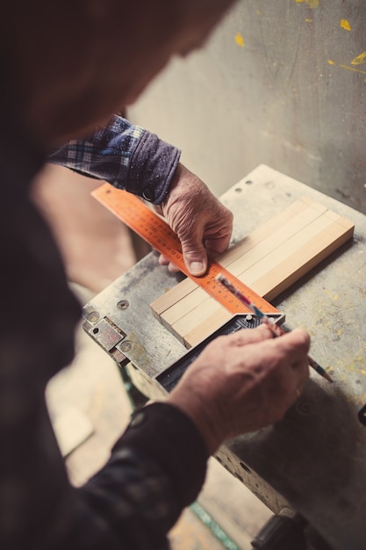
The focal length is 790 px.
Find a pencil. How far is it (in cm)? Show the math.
Position in the image: (268, 322)
Edges: (218, 275), (332, 381)
Span in the image = sqrt((332 - 218)^2 + (381 - 275)^2) = 156 px
True span: about 16.2 cm
Distance from the camera = focal length * true span / span in the image = 790 * 16.2 / 156 = 82.0 cm
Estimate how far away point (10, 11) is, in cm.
58.8
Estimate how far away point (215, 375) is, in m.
0.768
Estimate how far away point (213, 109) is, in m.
1.263
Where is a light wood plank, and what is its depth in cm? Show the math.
Position in the image: (258, 266)
Edges: (167, 326), (337, 215)
Span in the image = sqrt((337 - 167)^2 + (326 - 215)^2) = 203 px
True span: about 24.3 cm
Distance from the camera = focal length * true span / span in the image = 790 * 24.3 / 203 = 94.6 cm
